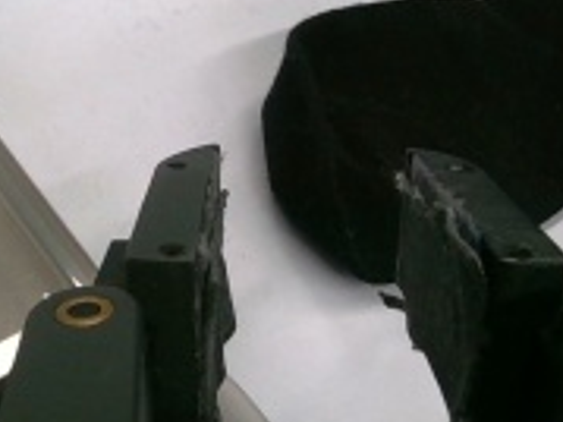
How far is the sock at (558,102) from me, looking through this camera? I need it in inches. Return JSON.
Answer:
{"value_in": 8.8}
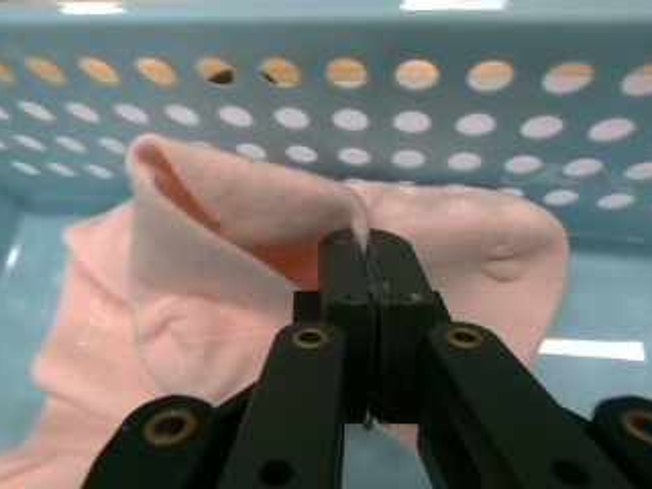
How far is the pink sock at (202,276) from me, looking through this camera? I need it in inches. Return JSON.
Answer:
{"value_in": 4.5}
